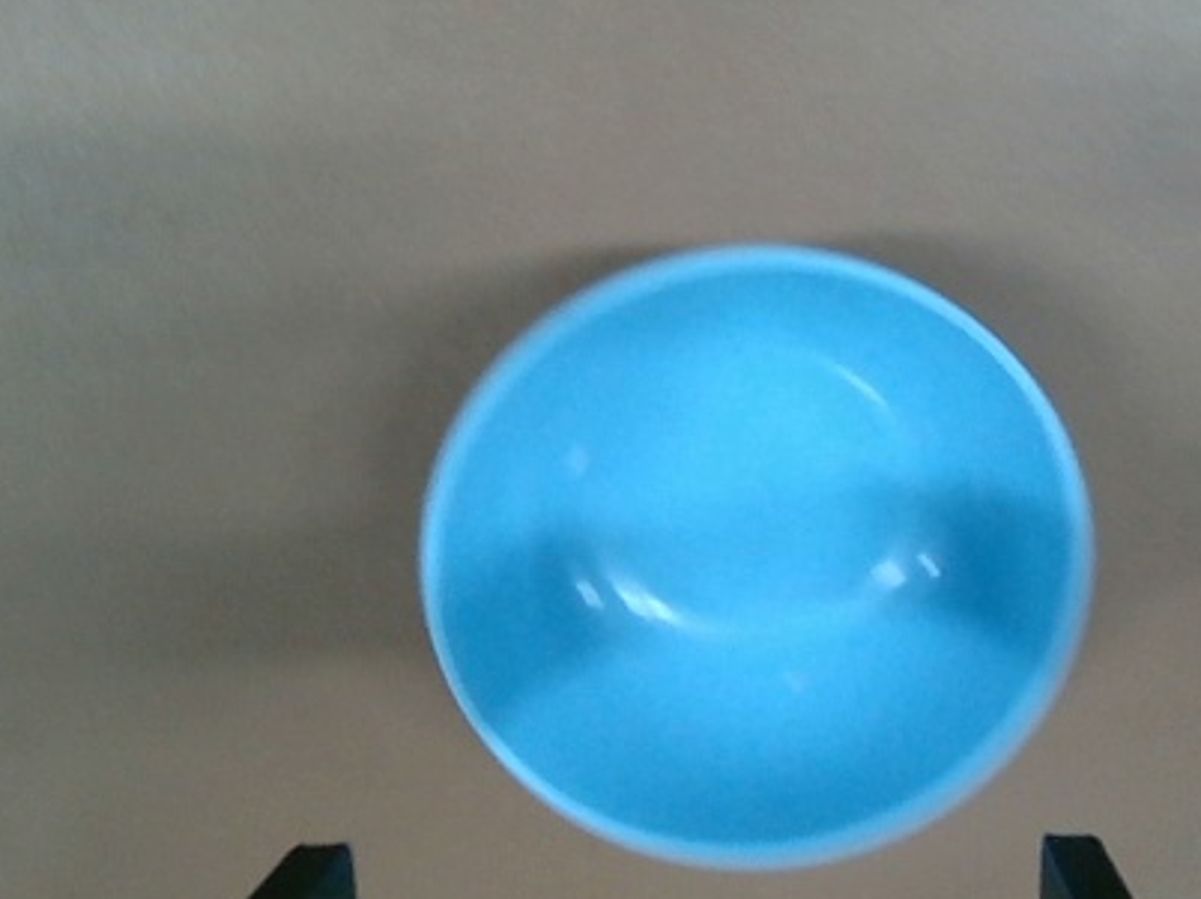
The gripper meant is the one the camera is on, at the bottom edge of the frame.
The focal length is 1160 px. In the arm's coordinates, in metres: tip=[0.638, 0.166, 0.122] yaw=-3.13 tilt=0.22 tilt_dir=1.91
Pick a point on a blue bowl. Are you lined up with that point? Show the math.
Blue bowl: pixel (757, 524)
Going straight down, the gripper lands at: (696, 539)
Offset right in the picture: about 0.015 m
Offset up in the picture: about 0.003 m
Picture right, in the arm's axes = (cos(yaw), sin(yaw)) = (cos(-3.13), sin(-3.13)) = (-1.000, -0.012)
Picture up, in the arm's axes = (-sin(yaw), cos(yaw)) = (0.012, -1.000)
Move = offset right * picture right + offset up * picture up = 0.015 * (-1.000, -0.012) + 0.003 * (0.012, -1.000) = (-0.015, -0.003) m
New position = tip + move = (0.638, 0.166) + (-0.015, -0.003) = (0.623, 0.163) m
Length of the move = sqrt((-0.015)^2 + (-0.003)^2) = 0.015 m
Lined up (within 0.02 m)? 0.015 < 0.02, so yes
